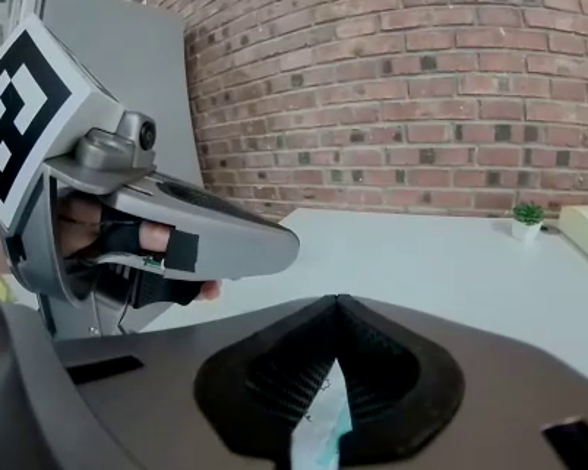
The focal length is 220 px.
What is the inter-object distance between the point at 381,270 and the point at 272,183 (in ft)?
1.654

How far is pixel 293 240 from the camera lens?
12.9 cm

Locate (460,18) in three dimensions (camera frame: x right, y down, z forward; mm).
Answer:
(370, -491, 262)

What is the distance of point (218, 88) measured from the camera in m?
0.702

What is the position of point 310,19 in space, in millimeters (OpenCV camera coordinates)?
(20, -588, 436)

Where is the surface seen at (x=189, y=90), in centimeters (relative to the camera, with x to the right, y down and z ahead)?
(-46.5, -57.5, 78.1)

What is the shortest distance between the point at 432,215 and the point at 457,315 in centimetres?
35.6

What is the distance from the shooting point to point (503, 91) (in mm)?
298

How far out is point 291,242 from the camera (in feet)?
0.421

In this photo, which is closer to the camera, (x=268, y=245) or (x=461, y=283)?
(x=268, y=245)

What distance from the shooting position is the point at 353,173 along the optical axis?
1.975ft

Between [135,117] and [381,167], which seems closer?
[135,117]

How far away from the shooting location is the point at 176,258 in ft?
0.321

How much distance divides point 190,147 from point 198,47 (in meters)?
0.402

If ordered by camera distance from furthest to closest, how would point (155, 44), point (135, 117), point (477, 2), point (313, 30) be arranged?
1. point (155, 44)
2. point (313, 30)
3. point (477, 2)
4. point (135, 117)

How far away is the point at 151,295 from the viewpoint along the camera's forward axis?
0.409 ft

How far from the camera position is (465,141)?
0.405m

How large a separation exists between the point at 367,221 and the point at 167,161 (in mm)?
698

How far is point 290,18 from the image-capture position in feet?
1.507

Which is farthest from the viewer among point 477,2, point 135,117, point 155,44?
point 155,44

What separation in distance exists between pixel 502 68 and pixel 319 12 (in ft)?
1.671

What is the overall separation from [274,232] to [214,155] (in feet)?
2.844

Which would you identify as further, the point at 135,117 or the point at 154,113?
the point at 154,113
